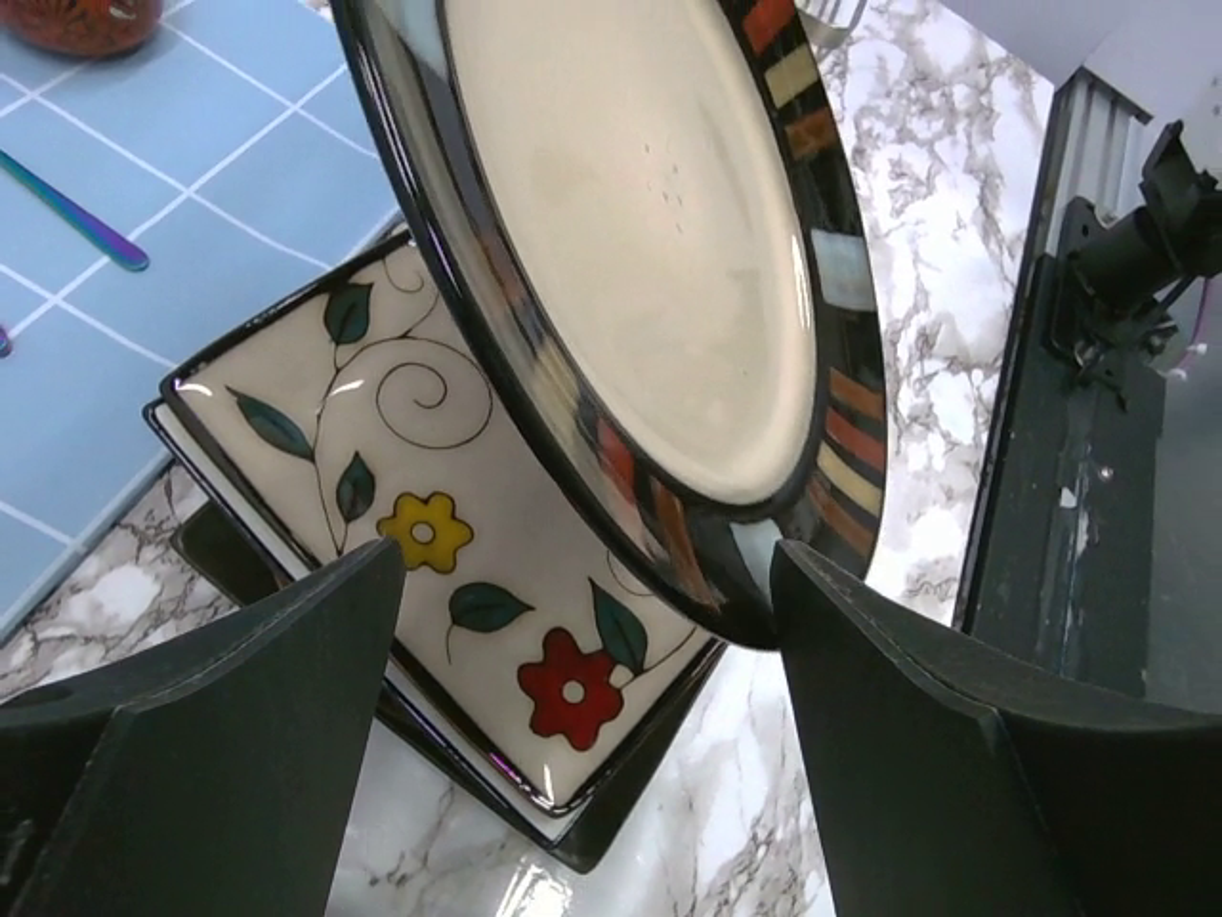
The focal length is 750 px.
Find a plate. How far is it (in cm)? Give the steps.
Pixel: (346, 419)
Opposite edges: (265, 312), (614, 769)
Size in the image = √((614 - 265)² + (769 - 312)²) = 575 px
Physical size ≈ 21.4 cm
Distance = focal length × physical size / size in the image = 750 × 21.4 / 575 = 27.9 cm
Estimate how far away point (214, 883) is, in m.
0.083
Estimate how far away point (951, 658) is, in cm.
8.6
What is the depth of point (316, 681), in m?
0.110
